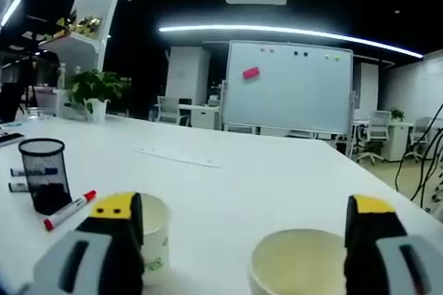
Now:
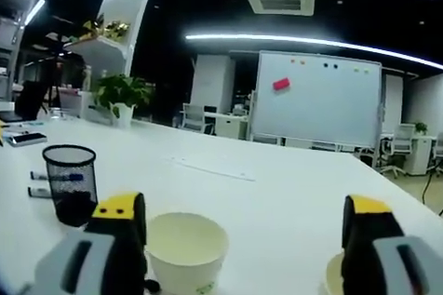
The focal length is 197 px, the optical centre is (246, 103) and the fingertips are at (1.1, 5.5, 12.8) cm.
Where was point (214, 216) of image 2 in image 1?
[183, 203]
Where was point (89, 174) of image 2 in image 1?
[61, 165]
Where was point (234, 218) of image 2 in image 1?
[206, 205]
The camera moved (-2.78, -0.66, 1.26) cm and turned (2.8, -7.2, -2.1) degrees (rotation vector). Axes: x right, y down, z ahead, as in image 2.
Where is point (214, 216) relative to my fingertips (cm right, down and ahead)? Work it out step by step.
Match in image 1: (183, 203)
Lens distortion: too large to triangulate
Depth by eye ≈ 29.2 cm
Right of the camera ≈ -5.4 cm
Down from the camera ≈ 19.2 cm
From the fingertips = (right, down, depth) - fingertips = (-5.4, 19.2, 29.2) - (1.1, 5.5, 12.8) = (-6.5, 13.7, 16.4) cm
Between the fingers? no
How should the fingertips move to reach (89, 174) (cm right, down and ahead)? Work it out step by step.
Match in image 1: (61, 165)
Lens distortion: too large to triangulate
Depth by eye ≈ 18.6 cm
Right of the camera ≈ -20.8 cm
Down from the camera ≈ 9.4 cm
From the fingertips = (right, down, depth) - fingertips = (-20.8, 9.4, 18.6) - (1.1, 5.5, 12.8) = (-21.9, 3.9, 5.8) cm
Between the fingers? no
